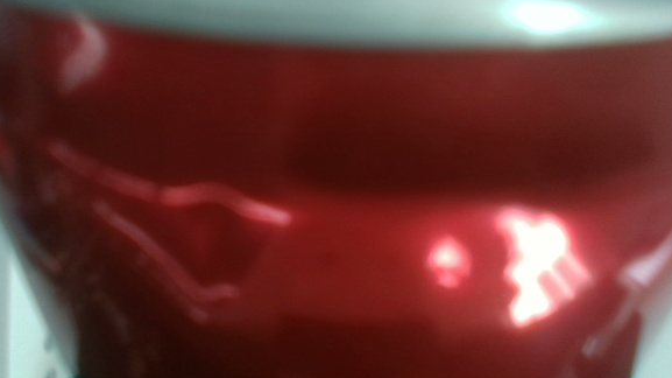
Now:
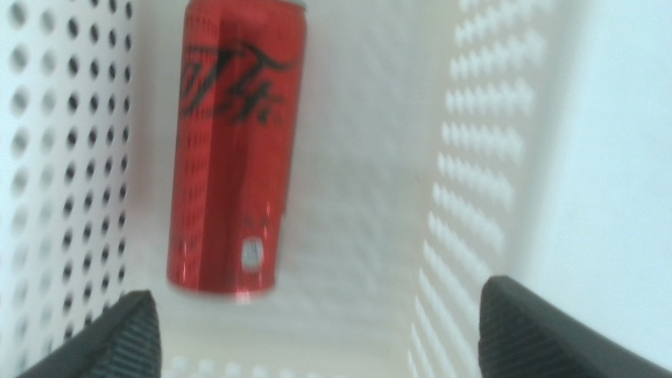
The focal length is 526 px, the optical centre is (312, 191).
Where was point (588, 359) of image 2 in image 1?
on the gripper
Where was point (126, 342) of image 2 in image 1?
on the gripper
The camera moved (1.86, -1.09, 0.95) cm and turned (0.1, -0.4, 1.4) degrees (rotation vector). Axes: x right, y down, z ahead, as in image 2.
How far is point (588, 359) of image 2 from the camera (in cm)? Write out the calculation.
Match in image 1: it moves with the camera, so can't triangulate
Estimated depth ≈ 8.1 cm
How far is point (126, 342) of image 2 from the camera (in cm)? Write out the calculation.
Match in image 1: it moves with the camera, so can't triangulate
Estimated depth ≈ 9.8 cm
